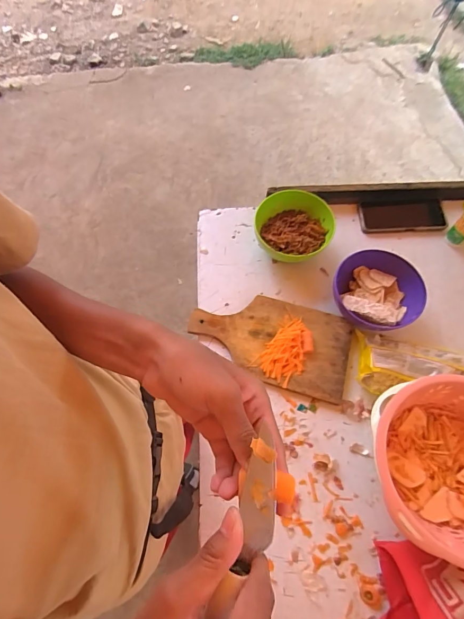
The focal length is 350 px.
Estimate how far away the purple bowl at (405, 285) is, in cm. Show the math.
Endpoints: (332, 291), (426, 291)
True size ≈ 17.3 cm
Apparent size = 426 - 332 = 94 px
Depth = focal length * true size / apparent size = 350 * 17.3 / 94 = 64.4 cm
